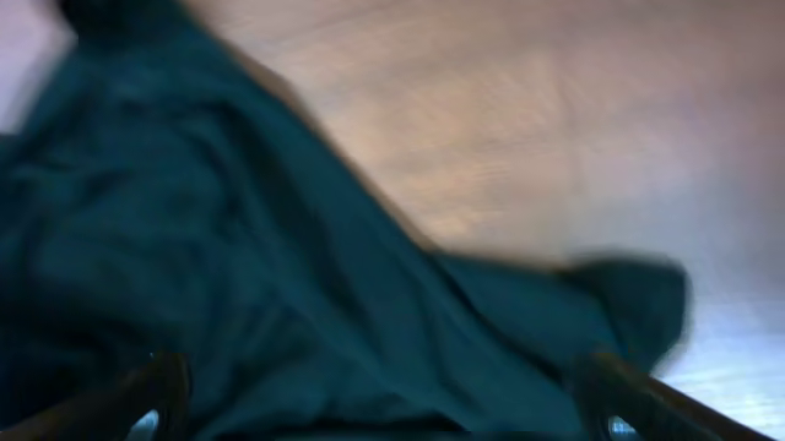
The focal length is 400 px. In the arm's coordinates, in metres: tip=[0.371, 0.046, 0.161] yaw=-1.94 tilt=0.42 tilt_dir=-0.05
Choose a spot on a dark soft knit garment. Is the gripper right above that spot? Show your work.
Dark soft knit garment: pixel (202, 244)
Spot straight below the gripper: (424, 263)
Error right in the picture ≈ -0.163 m
Error up in the picture ≈ 0.009 m
Picture right, in the arm's axes = (cos(yaw), sin(yaw)) = (cos(-1.94), sin(-1.94)) = (-0.361, -0.933)
Picture up, in the arm's axes = (-sin(yaw), cos(yaw)) = (0.933, -0.361)
Move = error right × picture right + error up × picture up = -0.163 × (-0.361, -0.933) + 0.009 × (0.933, -0.361) = (0.067, 0.149) m
Target = tip + move = (0.371, 0.046) + (0.067, 0.149) = (0.438, 0.195) m
Length of the move = √(0.067² + 0.149²) = 0.163 m
Lined up (within 0.02 m)? 0.163 ≥ 0.02, so no
